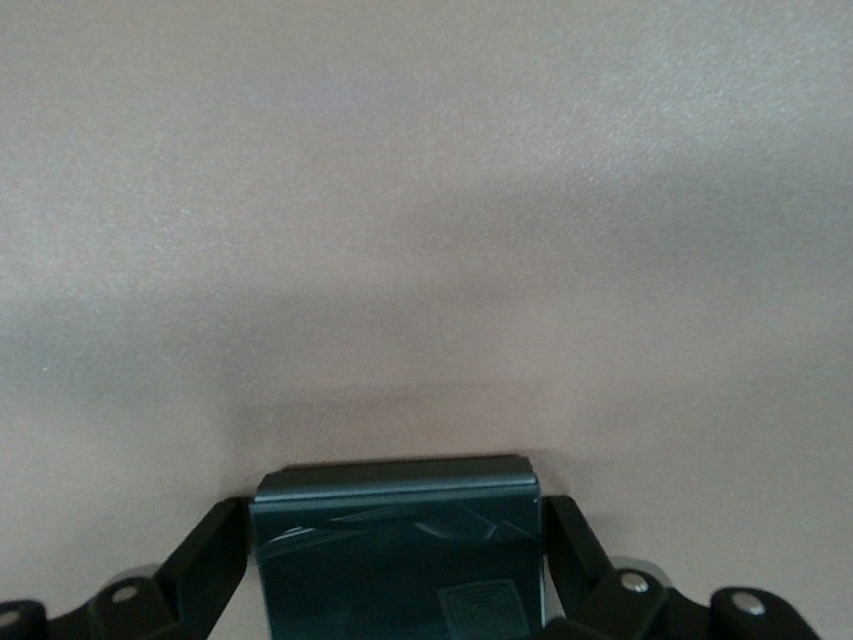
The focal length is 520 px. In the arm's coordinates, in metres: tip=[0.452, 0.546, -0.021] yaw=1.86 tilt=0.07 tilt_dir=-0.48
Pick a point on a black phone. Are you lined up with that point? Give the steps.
Black phone: at (400, 540)
Going straight down, the gripper lands at: (395, 509)
Offset right in the picture: about 0.006 m
Offset up in the picture: about 0.012 m (as if seen from straight overhead; perspective puts the point's pixel below the landing spot)
Picture right, in the arm's axes = (cos(yaw), sin(yaw)) = (cos(1.86), sin(1.86)) = (-0.285, 0.958)
Picture up, in the arm's axes = (-sin(yaw), cos(yaw)) = (-0.958, -0.285)
Move = offset right * picture right + offset up * picture up = 0.006 * (-0.285, 0.958) + 0.012 * (-0.958, -0.285) = (-0.013, 0.002) m
New position = tip + move = (0.452, 0.546) + (-0.013, 0.002) = (0.439, 0.548) m
Length of the move = sqrt((-0.013)^2 + 0.002^2) = 0.013 m
Lined up (within 0.02 m)? 0.013 < 0.02, so yes
